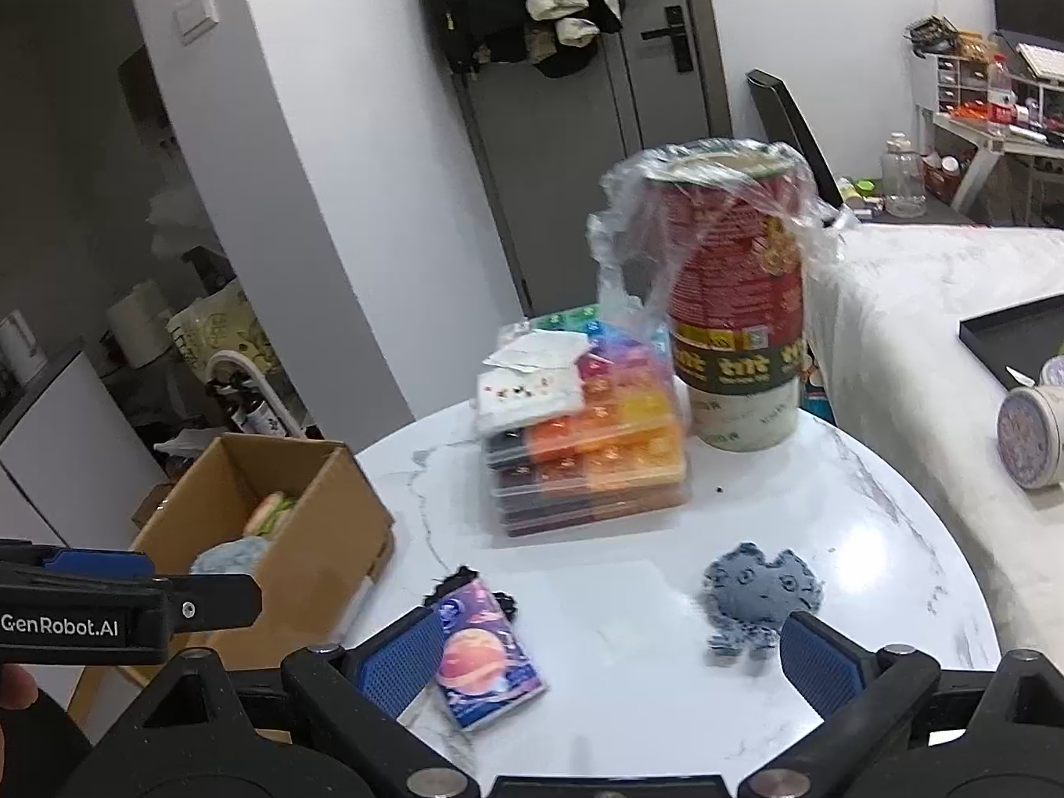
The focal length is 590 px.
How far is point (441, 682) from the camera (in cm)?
29.8
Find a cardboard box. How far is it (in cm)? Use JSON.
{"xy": [335, 539], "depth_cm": 34.3}
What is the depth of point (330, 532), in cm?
33.9
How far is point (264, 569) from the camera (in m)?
0.290
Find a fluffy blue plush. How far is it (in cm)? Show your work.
Position in the image: (748, 599)
Endpoints: (715, 626), (801, 559)
Size in pixels = √((801 − 715)² + (626 − 559)²) = 109 px
Actual size ≈ 6.3 cm
Distance = focal length × actual size ÷ size in pixels = 590 × 6.3 ÷ 109 = 34.1 cm
